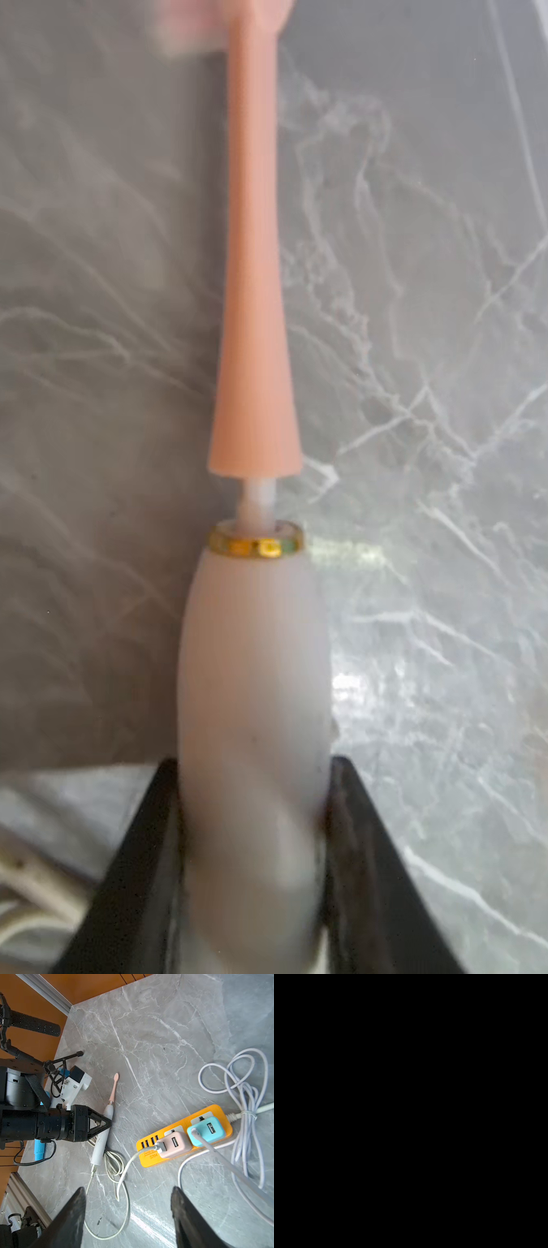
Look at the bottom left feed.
1. Operator check: the toothbrush located at <102, 1137> left or right of TCP?
In this image, the toothbrush located at <102, 1137> sits on the gripper's left.
2. Robot, how far forward along the tool axis is the pink adapter located at <174, 1143> from your fingertips?
The gripper's remaining advance to be level with the pink adapter located at <174, 1143> is 11.3 centimetres.
3. Does the end effector have to travel left to line up with the pink adapter located at <174, 1143>? Yes or no?
No
4. Along the approach axis, how far is the toothbrush located at <102, 1137> ahead of the jaws?
The gripper's remaining advance to be level with the toothbrush located at <102, 1137> is 24.1 centimetres.
